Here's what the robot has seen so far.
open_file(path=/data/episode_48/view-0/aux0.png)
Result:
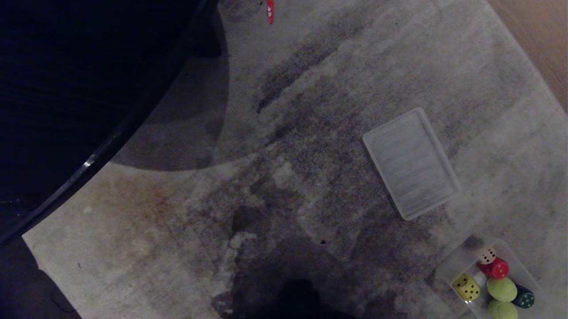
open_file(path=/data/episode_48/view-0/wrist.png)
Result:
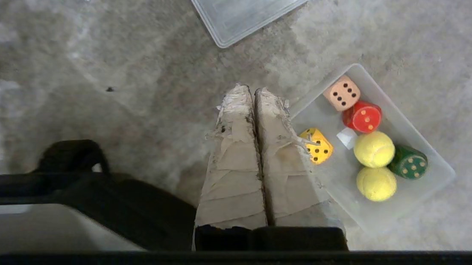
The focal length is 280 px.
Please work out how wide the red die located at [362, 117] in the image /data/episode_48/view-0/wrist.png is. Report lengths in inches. 2.3
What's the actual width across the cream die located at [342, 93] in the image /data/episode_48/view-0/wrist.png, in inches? 1.9
